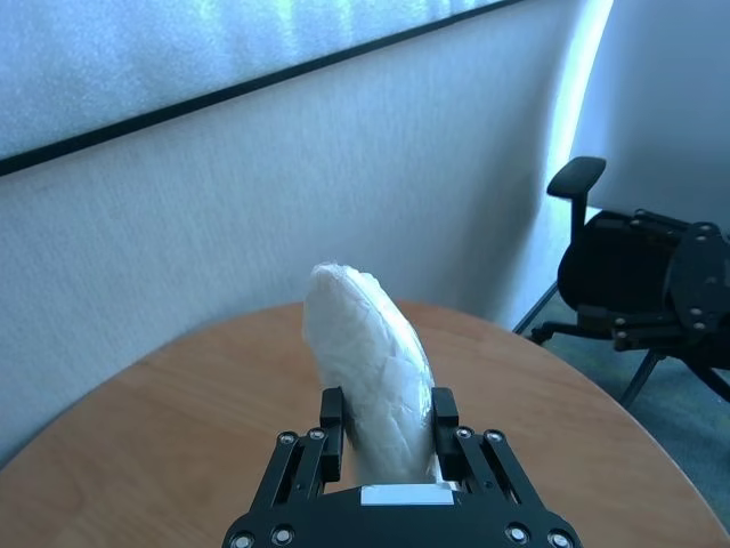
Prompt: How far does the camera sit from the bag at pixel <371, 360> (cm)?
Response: Its depth is about 16.6 cm.

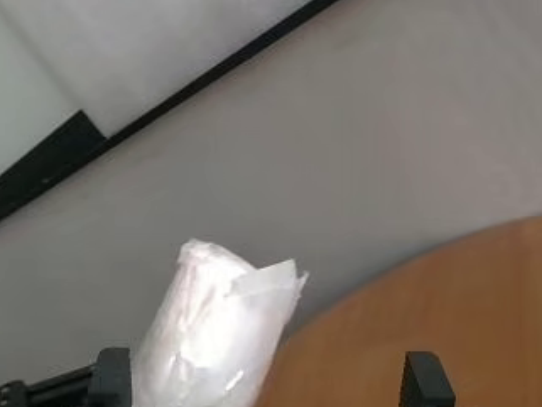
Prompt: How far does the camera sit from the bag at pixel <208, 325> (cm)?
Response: Its depth is about 23.6 cm.

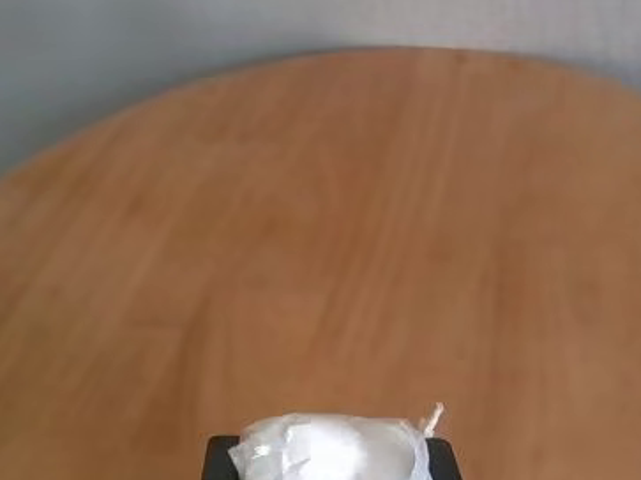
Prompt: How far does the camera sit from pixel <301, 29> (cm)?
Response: Its depth is about 57.7 cm.

